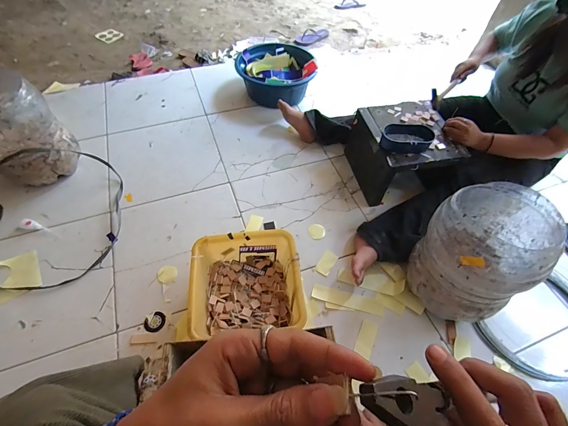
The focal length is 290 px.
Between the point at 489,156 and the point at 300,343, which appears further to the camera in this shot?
the point at 489,156

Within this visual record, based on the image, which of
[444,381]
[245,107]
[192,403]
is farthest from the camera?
[245,107]

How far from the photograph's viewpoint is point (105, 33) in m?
1.798

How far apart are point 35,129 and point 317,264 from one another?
3.069 ft

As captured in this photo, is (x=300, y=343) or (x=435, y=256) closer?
(x=300, y=343)

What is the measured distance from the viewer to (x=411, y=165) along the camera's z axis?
2.779ft

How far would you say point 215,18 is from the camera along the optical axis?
185.1 cm

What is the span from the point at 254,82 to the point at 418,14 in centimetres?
131.6

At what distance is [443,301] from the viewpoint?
0.711 metres

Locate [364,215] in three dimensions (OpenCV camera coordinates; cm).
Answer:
(27.1, 1.0, 98.7)

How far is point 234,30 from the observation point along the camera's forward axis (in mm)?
1769

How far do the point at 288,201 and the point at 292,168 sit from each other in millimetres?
149

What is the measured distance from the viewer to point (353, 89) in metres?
1.348

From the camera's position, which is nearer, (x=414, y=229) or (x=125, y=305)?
(x=125, y=305)

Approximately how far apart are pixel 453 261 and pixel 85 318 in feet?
2.982

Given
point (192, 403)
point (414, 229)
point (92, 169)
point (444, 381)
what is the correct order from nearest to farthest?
point (192, 403), point (444, 381), point (414, 229), point (92, 169)

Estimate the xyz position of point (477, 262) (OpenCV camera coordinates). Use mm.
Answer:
(387, 99, 584)

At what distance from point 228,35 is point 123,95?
80.6 cm

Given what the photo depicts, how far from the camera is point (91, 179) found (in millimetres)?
1005

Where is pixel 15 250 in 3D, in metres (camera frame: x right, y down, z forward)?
(-0.793, 0.112, 0.865)

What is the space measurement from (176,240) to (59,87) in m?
1.212

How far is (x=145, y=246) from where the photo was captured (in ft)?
2.899

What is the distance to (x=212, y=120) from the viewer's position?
1.201m
